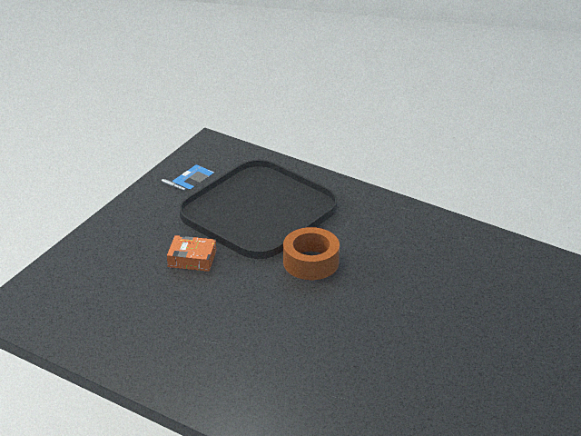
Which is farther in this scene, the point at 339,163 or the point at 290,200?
the point at 339,163

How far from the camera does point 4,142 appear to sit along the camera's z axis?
4.50 metres

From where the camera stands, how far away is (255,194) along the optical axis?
2.64 metres

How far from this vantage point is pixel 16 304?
2341 mm

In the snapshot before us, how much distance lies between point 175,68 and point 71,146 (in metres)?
0.70

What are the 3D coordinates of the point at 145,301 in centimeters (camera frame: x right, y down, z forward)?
(-28.8, 16.5, 235.1)

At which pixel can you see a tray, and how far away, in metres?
(257,207), 2.604 metres

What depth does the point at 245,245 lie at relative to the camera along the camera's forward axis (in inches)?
98.13

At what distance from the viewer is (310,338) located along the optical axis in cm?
226.3

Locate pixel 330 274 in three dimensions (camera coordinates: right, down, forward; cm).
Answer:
(8.3, 11.6, 241.8)

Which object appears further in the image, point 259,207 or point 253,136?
point 253,136

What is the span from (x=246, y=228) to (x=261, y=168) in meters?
0.23

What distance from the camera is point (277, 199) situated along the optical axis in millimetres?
2629

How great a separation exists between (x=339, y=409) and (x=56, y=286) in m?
0.66

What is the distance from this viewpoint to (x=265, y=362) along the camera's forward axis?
220.7 cm

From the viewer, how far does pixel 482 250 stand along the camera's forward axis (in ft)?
8.16

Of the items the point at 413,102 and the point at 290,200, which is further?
the point at 413,102

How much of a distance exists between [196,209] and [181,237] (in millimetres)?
145
